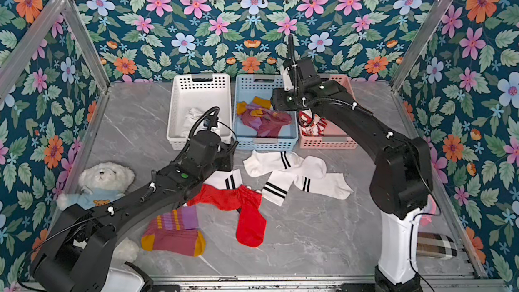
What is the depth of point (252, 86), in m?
1.169
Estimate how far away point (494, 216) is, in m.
0.810
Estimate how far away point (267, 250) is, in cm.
83.3
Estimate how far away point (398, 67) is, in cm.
119.8
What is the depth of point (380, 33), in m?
1.093
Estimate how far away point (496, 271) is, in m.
0.800
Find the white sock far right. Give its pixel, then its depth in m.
(313, 178), 0.966 m
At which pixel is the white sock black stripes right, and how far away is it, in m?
(260, 163), 0.998 m
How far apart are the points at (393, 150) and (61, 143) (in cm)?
96.4
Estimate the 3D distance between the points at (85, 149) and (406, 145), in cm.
100.5
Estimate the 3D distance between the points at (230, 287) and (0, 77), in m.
0.753
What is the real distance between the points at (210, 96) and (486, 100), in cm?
85.3
